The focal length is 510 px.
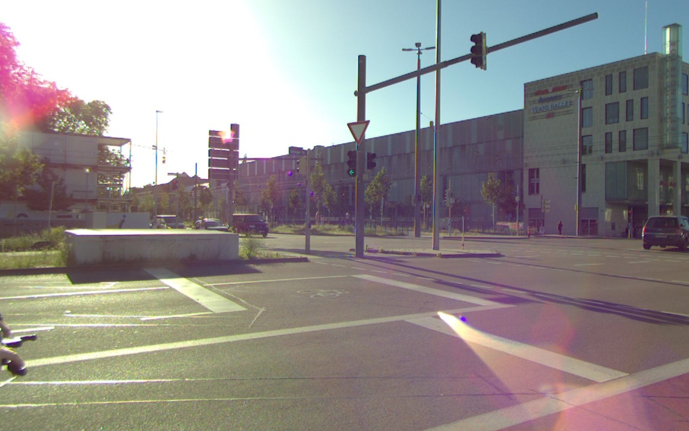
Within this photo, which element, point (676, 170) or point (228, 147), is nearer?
point (228, 147)

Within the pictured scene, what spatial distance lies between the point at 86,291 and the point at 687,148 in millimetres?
74748

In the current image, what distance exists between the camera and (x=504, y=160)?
253 ft

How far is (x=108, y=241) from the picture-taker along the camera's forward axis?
11.9m

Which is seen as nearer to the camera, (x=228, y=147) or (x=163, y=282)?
(x=163, y=282)

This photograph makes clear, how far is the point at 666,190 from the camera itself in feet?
227

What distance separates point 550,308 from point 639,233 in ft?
65.3

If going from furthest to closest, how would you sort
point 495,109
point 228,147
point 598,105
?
point 495,109, point 598,105, point 228,147

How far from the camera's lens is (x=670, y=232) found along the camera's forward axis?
23707 millimetres

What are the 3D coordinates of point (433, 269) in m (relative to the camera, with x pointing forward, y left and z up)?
(12.52, -2.17, -1.25)

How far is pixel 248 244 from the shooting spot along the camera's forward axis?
1469 centimetres

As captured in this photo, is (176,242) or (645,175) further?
(645,175)

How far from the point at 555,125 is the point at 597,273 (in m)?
63.5

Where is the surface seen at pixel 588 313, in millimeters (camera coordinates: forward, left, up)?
(7564, -3560, -1374)

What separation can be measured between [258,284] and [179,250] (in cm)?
432

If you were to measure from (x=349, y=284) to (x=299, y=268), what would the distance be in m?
2.45

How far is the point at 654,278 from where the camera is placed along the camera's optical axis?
1184cm

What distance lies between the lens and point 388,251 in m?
17.3

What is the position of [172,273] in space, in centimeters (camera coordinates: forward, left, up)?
(1068, 362, -116)

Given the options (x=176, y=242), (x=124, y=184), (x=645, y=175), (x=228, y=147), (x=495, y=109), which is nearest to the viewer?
(x=176, y=242)

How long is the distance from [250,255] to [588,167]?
63.4 metres

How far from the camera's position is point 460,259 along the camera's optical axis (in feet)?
49.6

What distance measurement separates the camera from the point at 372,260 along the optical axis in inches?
552
